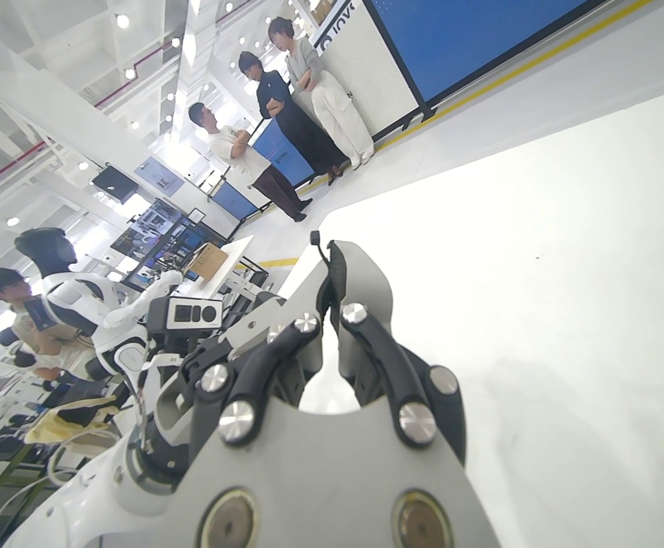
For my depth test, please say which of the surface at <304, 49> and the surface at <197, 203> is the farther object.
surface at <197, 203>
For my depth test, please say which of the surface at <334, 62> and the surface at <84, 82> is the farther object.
surface at <84, 82>
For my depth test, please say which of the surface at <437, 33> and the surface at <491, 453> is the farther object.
surface at <437, 33>
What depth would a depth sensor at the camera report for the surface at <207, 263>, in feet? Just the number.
5.3
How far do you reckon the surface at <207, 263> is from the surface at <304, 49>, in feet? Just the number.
6.3
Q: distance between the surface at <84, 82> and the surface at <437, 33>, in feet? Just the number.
15.0
